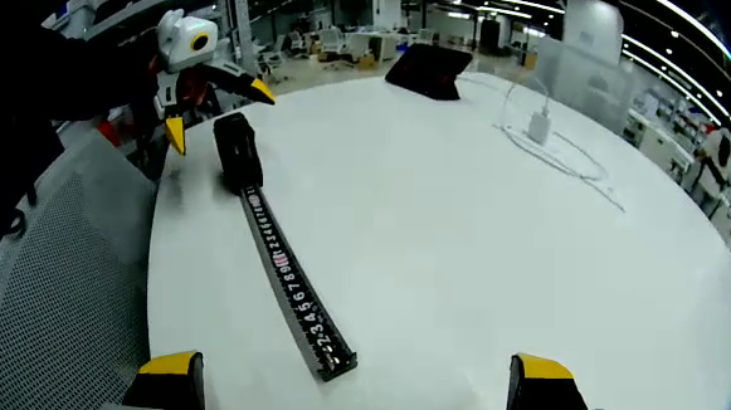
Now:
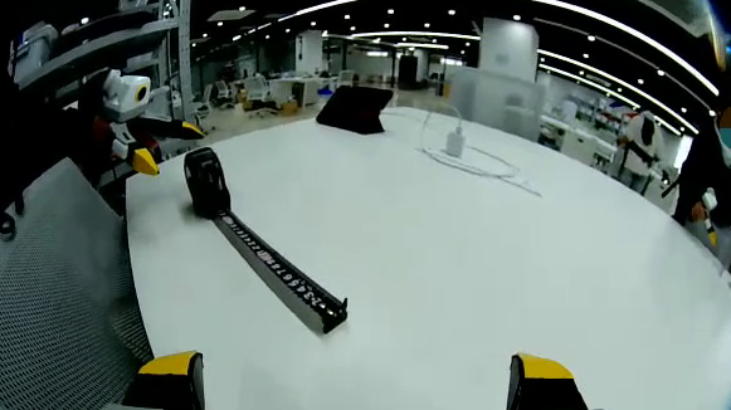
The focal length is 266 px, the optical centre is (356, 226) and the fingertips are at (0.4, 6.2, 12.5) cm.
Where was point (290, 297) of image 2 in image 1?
[290, 306]
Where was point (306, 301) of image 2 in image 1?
[304, 313]
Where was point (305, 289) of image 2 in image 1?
[305, 300]
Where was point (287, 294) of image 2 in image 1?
[288, 303]
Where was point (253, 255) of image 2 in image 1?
[268, 253]
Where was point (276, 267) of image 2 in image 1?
[289, 273]
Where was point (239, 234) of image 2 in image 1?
[261, 223]
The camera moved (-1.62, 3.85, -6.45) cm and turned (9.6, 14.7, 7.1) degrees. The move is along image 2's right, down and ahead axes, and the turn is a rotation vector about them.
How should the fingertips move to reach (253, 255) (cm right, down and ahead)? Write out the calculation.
Same point in image 1: (268, 253)
Lens distortion: small
Without the rotation = (268, 253) rotated by (-9.6, -14.7, -7.1) degrees = (186, 324)
Disparity in y = 324 − 255 = 69 px
Pixels from centre = 324 − 226 = 98 px
Depth = (focal length × move down − pixels from centre × move ahead) / disparity = (266 × 3.85 − 98 × (-6.45)) / 69 = (1024.1 − (-632.1)) / 69 = 1656.2 / 69 = 24.0 cm
Right of the camera ≈ -9.8 cm
Down from the camera ≈ 2.8 cm
From the fingertips = (right, down, depth) − fingertips = (-9.8, 2.8, 24.0) − (0.4, 6.2, 12.5) = (-10.2, -3.4, 11.5) cm
Between the fingers? no
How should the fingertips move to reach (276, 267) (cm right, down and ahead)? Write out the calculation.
Same point in image 1: (289, 273)
Lens distortion: small
Without the rotation = (289, 273) rotated by (-9.6, -14.7, -7.1) degrees = (214, 343)
Disparity in y = 343 − 267 = 76 px
Pixels from centre = 343 − 226 = 117 px
Depth = (focal length × move down − pixels from centre × move ahead) / disparity = (266 × 3.85 − 117 × (-6.45)) / 76 = (1024.1 − (-754.65)) / 76 = 1778.75 / 76 = 23.4 cm
Right of the camera ≈ -7.4 cm
Down from the camera ≈ 3.7 cm
From the fingertips = (right, down, depth) − fingertips = (-7.4, 3.7, 23.4) − (0.4, 6.2, 12.5) = (-7.8, -2.5, 10.9) cm
Between the fingers? no
